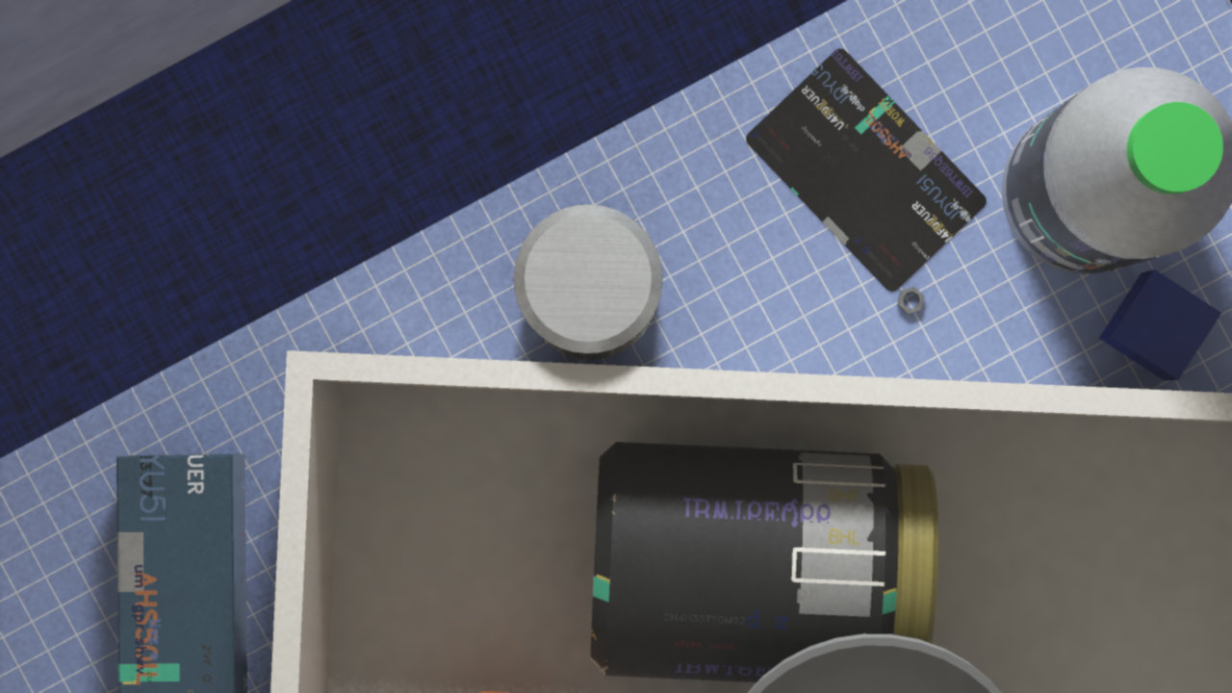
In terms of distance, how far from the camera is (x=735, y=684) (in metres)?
1.229

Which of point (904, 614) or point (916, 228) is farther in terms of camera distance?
point (916, 228)

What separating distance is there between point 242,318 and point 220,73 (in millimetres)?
167

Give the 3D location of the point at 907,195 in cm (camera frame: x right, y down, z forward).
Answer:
(11.6, -6.0, 123.5)

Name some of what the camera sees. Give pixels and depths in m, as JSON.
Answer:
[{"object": "card", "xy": [865, 169], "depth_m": 1.235}, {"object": "can", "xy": [588, 281], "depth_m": 1.101}]

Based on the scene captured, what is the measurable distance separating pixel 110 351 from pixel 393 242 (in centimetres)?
20.6

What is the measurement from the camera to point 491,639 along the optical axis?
122.9 cm

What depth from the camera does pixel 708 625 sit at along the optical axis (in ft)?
3.758

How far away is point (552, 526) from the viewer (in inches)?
48.42

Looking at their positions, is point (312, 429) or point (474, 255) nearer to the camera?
point (312, 429)

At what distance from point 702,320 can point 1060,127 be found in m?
0.198

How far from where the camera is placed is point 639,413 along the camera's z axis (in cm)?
123.1

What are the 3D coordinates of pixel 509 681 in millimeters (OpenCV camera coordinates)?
(-42, 133, 1229)

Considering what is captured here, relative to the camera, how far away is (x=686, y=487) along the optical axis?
1152 millimetres

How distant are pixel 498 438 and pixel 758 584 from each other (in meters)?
0.143

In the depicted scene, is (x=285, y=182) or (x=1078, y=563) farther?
(x=285, y=182)

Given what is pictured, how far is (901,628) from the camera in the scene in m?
1.149

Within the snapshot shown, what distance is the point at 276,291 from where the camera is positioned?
6.928ft
